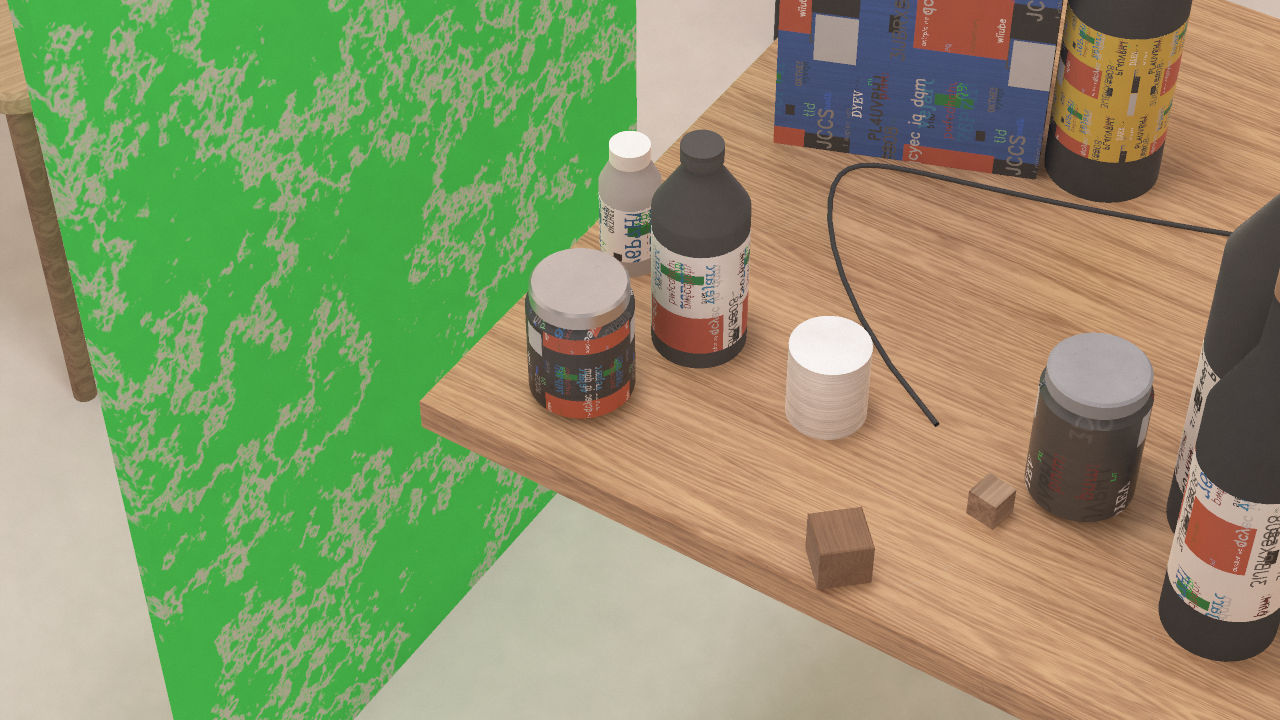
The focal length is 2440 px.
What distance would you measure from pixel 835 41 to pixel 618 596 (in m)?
0.98

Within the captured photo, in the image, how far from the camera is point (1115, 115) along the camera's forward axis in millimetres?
1789

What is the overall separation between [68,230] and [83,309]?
0.08m

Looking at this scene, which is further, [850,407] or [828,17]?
[828,17]

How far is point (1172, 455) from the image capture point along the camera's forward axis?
1665 millimetres

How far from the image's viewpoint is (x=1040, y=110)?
1.82m

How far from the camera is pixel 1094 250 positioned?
1.81 metres

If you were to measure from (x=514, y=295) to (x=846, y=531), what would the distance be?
947mm

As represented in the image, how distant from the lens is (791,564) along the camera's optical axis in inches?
62.89

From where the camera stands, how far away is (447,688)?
255.7cm

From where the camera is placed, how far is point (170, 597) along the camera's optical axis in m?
2.12

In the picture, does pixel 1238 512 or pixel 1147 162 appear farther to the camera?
pixel 1147 162

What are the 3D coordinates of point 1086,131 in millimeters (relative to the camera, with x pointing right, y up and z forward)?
(331, 170, 1808)

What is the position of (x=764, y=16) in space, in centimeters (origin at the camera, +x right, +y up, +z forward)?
(17.2, 47.6, 337.2)

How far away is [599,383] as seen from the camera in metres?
1.66

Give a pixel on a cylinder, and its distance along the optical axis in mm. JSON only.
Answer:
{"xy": [828, 377], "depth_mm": 1633}

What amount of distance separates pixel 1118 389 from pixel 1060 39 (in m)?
0.52
